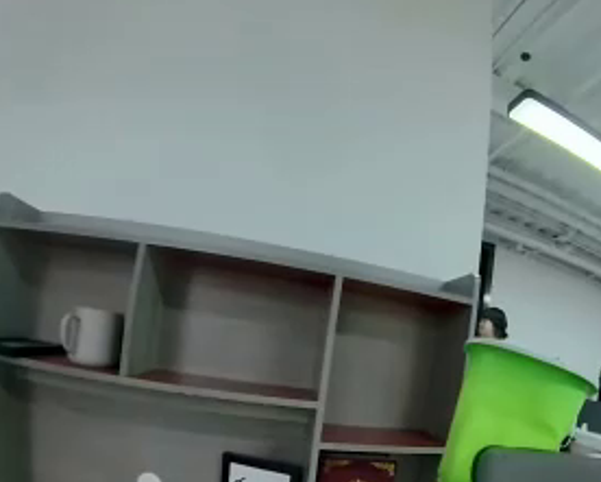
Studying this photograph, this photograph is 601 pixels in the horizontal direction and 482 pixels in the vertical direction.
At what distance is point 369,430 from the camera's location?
542 mm

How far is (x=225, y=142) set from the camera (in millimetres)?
728

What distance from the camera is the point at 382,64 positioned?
2.710 feet

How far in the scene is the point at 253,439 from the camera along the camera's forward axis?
0.551 metres

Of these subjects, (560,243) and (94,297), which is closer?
(94,297)

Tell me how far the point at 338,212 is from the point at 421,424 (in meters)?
0.480

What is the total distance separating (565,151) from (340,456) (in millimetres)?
2785

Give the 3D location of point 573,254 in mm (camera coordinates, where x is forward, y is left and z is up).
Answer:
(3262, -3327, 62)

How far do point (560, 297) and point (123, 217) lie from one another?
4614mm

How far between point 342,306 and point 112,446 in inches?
20.71

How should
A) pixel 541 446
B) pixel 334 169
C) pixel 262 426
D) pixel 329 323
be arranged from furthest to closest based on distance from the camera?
1. pixel 334 169
2. pixel 262 426
3. pixel 329 323
4. pixel 541 446

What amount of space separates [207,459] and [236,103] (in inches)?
28.53

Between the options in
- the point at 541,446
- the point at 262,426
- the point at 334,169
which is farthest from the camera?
the point at 334,169

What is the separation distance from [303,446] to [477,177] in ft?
2.408

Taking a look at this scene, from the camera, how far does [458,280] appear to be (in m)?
0.597

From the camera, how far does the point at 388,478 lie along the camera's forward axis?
1.647ft

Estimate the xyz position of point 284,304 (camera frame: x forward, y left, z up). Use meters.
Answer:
(0.635, 0.033, -0.118)

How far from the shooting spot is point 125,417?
55.2 cm

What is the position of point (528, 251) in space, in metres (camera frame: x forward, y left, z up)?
(3.488, -2.749, 0.021)

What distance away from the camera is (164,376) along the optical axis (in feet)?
1.715

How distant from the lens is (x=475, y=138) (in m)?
0.793

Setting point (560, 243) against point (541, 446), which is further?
point (560, 243)

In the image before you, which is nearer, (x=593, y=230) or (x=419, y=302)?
(x=419, y=302)
